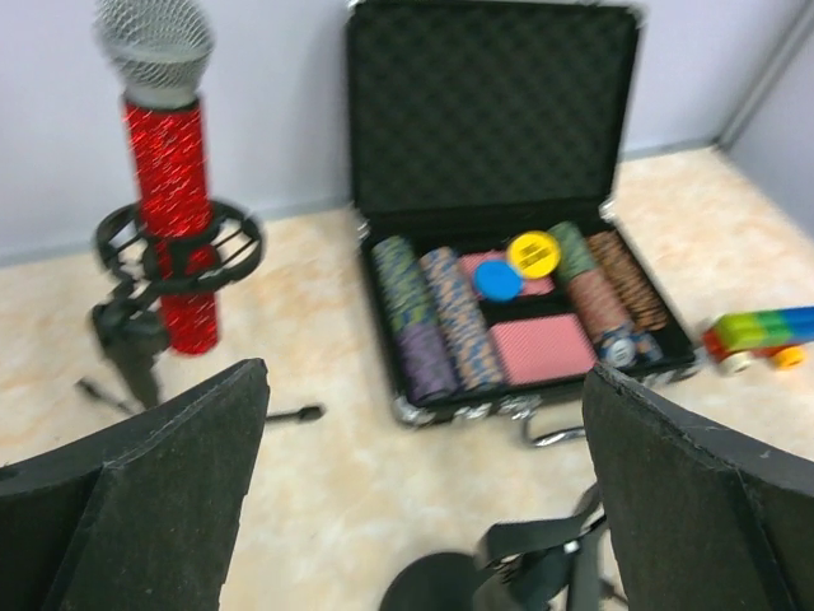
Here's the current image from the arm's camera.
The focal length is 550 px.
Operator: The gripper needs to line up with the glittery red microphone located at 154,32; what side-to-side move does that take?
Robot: Left: 12.0 cm
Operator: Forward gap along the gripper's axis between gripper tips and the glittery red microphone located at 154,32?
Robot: 17.1 cm
